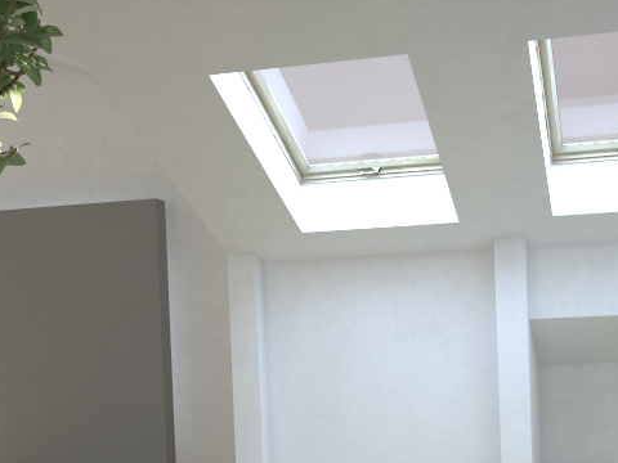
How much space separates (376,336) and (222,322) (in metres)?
1.66

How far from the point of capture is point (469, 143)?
21.5 feet

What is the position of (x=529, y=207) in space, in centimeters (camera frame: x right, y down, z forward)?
(137, -14, 718)

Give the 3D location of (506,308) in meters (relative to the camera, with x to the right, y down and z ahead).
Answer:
(1.30, 0.50, 7.51)

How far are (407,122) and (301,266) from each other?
1.47 m

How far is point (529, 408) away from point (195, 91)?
3033 millimetres

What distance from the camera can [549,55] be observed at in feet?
21.0

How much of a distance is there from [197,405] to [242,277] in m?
1.59

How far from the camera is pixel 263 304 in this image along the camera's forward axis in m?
8.12

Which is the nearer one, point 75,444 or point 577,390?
point 577,390

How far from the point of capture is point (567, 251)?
7.61 metres

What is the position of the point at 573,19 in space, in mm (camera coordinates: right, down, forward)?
(1235, -977, 5509)

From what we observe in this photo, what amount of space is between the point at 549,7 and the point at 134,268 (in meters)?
4.51

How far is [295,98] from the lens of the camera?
696cm

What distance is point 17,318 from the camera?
9.22m

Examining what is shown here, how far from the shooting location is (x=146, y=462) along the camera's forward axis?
883 centimetres

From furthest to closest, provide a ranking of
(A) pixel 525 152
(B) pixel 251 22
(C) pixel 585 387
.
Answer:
(C) pixel 585 387 > (A) pixel 525 152 > (B) pixel 251 22

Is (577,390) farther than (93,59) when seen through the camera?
Yes

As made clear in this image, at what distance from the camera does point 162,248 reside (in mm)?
9043

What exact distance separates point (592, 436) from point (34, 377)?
440 cm

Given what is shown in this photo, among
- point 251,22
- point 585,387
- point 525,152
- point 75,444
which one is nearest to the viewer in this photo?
point 251,22

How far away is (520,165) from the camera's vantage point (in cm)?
673

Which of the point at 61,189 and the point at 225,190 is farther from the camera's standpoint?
the point at 61,189
